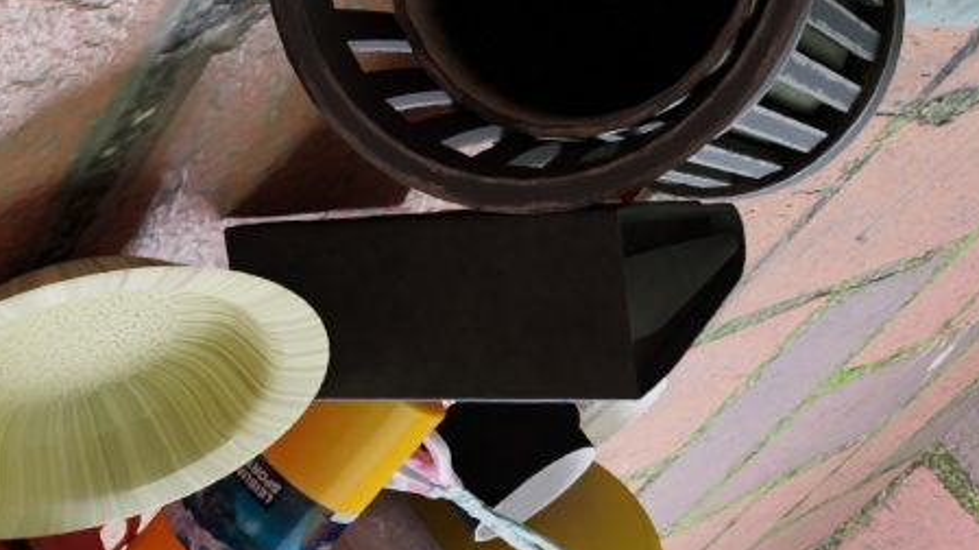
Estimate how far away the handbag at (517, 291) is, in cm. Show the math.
Edges: (228, 265), (745, 242)
Real size: about 22.0 cm
Apparent size = sqrt((745 - 228)^2 + (265 - 242)^2) = 518 px
Focal length: about 2000 px
Depth = focal length * real size / apparent size = 2000 * 22.0 / 518 = 84.9 cm
